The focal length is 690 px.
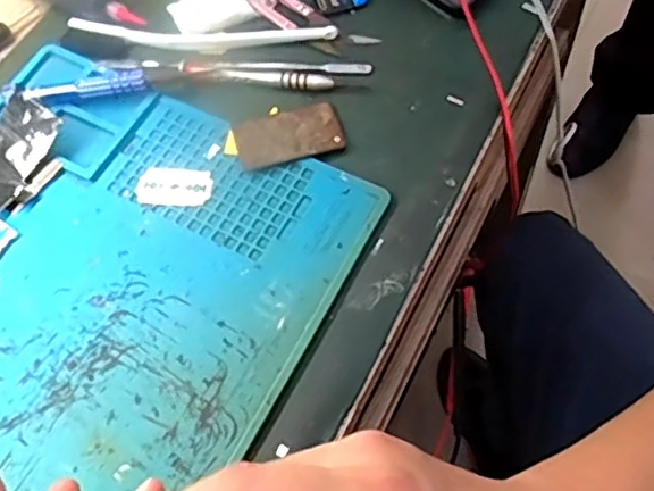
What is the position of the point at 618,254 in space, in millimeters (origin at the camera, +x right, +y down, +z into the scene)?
(523, 15, 1198)

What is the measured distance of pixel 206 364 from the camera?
356mm

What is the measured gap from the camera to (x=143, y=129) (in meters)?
0.42

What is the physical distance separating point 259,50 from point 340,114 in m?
0.07

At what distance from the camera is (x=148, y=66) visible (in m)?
0.44

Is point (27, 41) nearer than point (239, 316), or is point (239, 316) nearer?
point (239, 316)

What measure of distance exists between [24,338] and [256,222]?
133 mm

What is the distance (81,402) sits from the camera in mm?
355

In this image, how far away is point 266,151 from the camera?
15.82 inches

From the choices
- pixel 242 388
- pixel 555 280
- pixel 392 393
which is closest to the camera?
pixel 242 388

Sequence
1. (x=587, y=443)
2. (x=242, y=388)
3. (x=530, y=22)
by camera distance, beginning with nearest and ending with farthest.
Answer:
(x=587, y=443)
(x=242, y=388)
(x=530, y=22)

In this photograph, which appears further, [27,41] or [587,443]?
[27,41]

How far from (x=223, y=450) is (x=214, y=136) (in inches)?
7.13

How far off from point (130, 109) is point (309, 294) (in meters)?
0.17

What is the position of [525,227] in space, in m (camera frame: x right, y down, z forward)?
(0.205, -0.018, 0.697)

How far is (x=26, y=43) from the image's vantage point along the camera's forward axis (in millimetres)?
463

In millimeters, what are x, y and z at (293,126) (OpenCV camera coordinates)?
(-19, -70, 409)

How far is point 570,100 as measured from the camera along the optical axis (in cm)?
147.9

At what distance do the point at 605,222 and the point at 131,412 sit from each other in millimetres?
1048

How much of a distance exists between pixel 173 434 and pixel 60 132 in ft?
0.64

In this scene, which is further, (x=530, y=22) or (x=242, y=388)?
(x=530, y=22)

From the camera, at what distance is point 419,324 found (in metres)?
0.51

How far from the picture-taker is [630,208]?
1.18m
